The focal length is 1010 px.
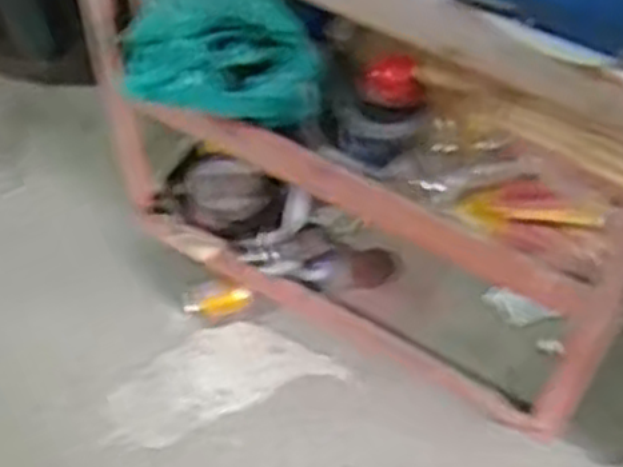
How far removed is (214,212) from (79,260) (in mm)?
340

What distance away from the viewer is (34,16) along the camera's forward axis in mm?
1832

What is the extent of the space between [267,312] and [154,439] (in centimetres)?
26.1

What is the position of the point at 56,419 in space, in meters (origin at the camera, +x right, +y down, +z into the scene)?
(-0.392, 0.287, 1.523)

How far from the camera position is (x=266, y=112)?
120.7 centimetres

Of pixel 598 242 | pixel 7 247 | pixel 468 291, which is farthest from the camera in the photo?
pixel 7 247

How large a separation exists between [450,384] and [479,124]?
0.401 meters

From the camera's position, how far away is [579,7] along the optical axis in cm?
94.1

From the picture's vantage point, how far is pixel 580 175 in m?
1.225

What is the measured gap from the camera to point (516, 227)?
116.1 centimetres

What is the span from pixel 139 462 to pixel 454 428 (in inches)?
18.39

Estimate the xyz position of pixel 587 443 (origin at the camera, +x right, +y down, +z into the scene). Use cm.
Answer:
(42.1, 32.1, 154.4)

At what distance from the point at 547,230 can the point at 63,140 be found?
100.5 centimetres

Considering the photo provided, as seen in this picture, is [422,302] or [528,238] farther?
[422,302]

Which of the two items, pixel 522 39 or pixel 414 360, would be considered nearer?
pixel 522 39

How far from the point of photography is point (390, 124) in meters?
1.202

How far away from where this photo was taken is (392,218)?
122.0 cm

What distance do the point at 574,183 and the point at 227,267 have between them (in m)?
0.536

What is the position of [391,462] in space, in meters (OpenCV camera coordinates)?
(0.119, 0.339, 1.483)

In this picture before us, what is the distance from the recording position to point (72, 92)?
1845 millimetres

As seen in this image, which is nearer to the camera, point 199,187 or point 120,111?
point 120,111

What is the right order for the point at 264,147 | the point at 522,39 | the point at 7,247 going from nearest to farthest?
the point at 522,39 → the point at 264,147 → the point at 7,247

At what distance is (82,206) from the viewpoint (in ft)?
5.912
